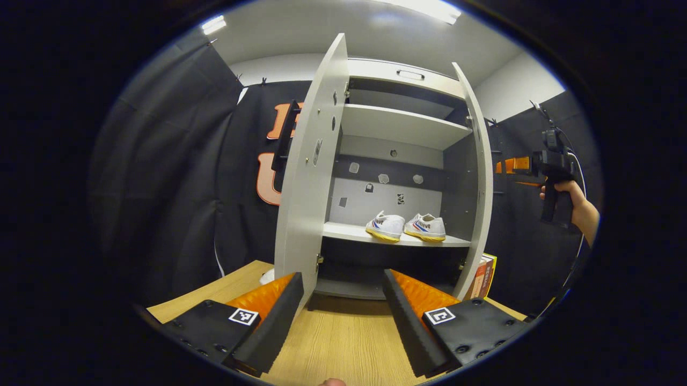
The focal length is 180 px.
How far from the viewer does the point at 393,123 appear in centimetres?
55.7

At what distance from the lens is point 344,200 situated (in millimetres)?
725

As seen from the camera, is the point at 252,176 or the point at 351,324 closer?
the point at 351,324

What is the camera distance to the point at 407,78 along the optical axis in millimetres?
480

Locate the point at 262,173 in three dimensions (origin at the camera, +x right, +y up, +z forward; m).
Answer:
(-0.440, 0.138, 0.855)

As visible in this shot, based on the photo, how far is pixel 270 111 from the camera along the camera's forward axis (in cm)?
89.3

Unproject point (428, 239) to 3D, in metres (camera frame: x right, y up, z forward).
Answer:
(0.232, -0.135, 0.414)

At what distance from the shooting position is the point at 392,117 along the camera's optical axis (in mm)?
519

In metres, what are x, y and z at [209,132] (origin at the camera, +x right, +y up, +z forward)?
(-0.755, 0.405, 0.684)

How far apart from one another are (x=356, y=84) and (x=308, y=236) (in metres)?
0.643

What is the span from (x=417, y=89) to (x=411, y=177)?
42.6 centimetres

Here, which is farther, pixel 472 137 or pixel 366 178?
pixel 366 178

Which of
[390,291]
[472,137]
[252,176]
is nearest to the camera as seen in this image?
[390,291]

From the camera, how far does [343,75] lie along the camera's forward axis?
385 millimetres

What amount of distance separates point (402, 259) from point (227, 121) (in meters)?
1.323

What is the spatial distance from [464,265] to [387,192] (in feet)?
1.489

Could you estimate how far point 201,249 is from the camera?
0.627 m

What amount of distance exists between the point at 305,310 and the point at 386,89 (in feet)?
3.200

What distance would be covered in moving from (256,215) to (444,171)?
39.40 inches

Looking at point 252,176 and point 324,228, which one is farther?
point 252,176

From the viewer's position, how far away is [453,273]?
443 mm

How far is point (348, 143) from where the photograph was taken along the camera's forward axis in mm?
705

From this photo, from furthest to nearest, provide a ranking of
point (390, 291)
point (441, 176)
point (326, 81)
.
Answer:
point (441, 176), point (326, 81), point (390, 291)
